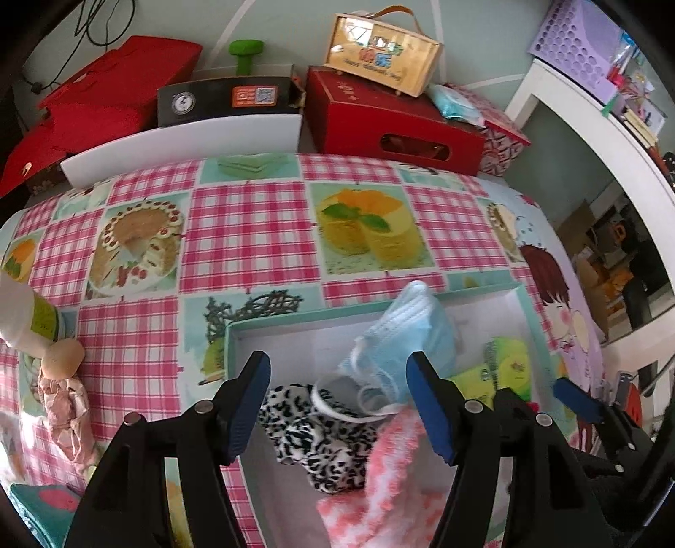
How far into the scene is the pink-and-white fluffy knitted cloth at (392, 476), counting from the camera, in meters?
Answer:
0.111 meters
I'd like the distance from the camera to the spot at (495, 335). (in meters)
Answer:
0.227 meters
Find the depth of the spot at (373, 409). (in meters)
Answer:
0.149 meters
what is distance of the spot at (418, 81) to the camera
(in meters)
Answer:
0.337 meters
